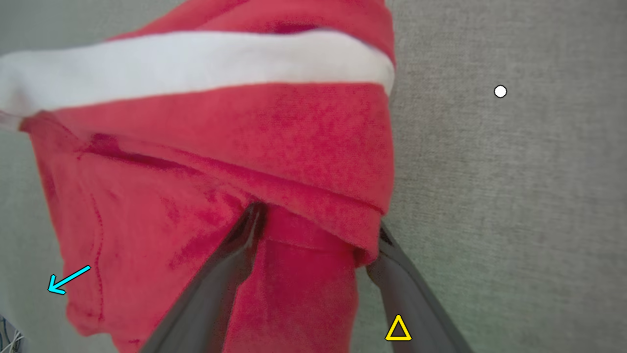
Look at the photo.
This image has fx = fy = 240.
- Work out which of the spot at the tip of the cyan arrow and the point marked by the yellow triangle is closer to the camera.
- the point marked by the yellow triangle
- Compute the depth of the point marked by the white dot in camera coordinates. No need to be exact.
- 10 centimeters
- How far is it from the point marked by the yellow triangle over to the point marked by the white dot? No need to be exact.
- 10 centimeters
